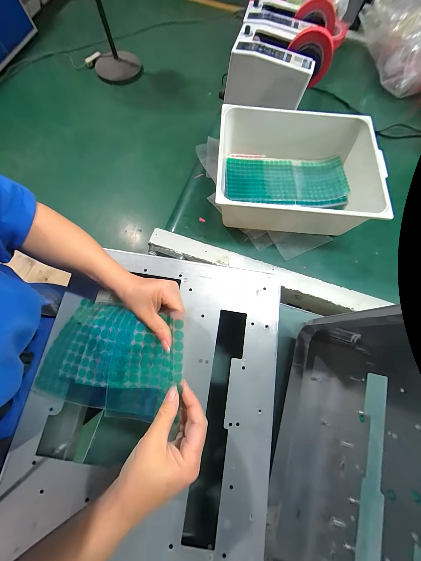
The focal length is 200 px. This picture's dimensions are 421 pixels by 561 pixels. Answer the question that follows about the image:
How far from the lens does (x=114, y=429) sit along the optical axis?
1.299 feet

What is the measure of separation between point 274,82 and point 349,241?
46.8cm

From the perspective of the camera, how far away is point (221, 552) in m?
0.25

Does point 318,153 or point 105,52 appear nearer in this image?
point 318,153

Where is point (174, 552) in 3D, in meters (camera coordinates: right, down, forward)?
(-0.044, 0.331, 0.244)

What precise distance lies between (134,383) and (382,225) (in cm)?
66.8

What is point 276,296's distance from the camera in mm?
333

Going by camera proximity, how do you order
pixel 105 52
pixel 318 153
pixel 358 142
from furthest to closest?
pixel 105 52 > pixel 318 153 > pixel 358 142

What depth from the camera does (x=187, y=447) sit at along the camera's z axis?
200mm

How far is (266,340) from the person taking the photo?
0.31 m

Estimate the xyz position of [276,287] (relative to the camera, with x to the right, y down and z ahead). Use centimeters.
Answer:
(11.0, 1.1, 33.4)

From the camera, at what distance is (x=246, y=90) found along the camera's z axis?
1.865 ft

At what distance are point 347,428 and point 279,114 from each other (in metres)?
0.70

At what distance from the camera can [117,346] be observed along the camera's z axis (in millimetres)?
258

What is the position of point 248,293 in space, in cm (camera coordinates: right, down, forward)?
(6.3, 2.1, 33.1)

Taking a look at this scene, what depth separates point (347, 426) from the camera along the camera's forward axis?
0.39m

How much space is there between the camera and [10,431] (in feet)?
0.89

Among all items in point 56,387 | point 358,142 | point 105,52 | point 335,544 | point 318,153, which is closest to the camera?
point 56,387

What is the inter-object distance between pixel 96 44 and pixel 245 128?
7.785 ft

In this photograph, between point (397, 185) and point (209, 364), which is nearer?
point (209, 364)

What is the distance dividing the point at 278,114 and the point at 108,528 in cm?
73.8

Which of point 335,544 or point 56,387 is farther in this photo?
point 335,544

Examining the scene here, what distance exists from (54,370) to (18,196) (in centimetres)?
22.5
